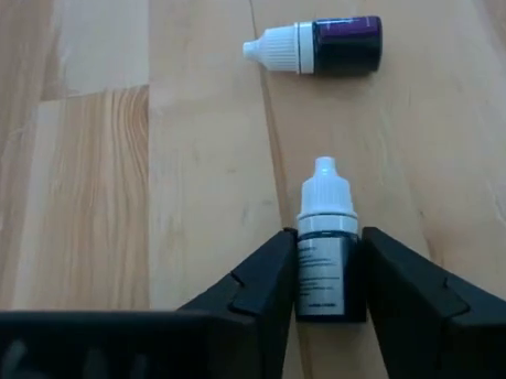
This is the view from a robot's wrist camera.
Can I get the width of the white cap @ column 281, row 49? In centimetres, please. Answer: Maybe 1.4 centimeters.
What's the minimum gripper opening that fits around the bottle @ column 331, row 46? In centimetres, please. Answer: 1.7 centimeters or so.
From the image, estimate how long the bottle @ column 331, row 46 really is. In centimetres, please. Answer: I make the bottle @ column 331, row 46 about 4.9 centimeters.
